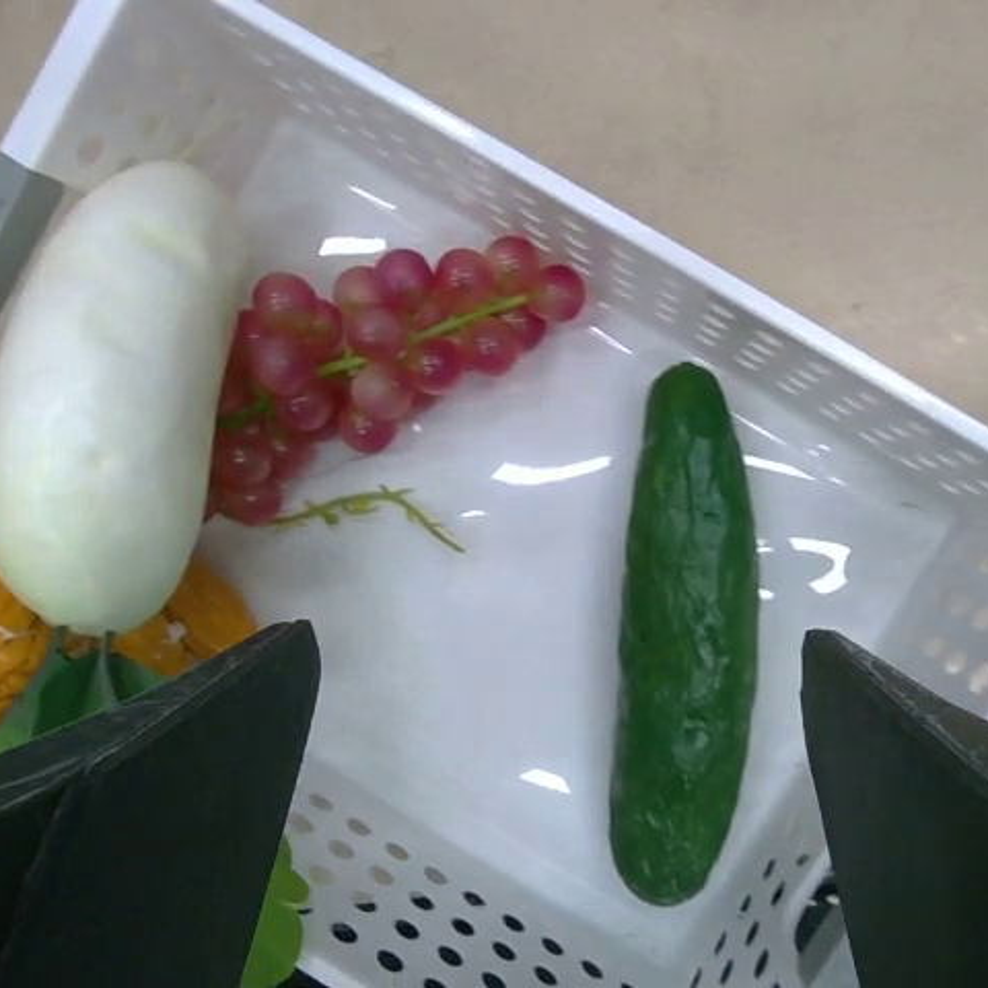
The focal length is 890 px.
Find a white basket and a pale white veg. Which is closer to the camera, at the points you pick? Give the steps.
White basket: pixel (943, 550), depth ≈ 29.3 cm
Pale white veg: pixel (95, 447), depth ≈ 21.3 cm
Comparison: 21.3 < 29.3
Closer to the camera: pale white veg
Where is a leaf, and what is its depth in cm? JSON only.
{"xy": [289, 937], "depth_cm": 22.9}
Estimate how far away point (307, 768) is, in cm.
30.5
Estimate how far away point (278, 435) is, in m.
0.283
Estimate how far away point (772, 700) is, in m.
0.302
